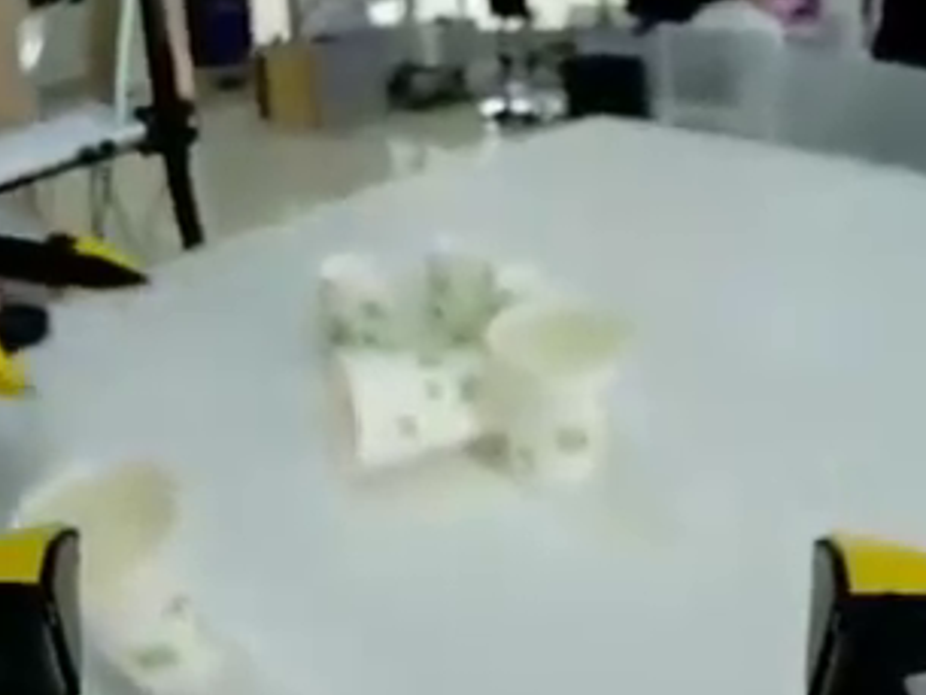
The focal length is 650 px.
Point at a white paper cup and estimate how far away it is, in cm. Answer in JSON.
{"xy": [362, 308], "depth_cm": 40.3}
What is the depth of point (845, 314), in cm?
46.8
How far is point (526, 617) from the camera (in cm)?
25.4
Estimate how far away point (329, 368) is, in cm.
44.3
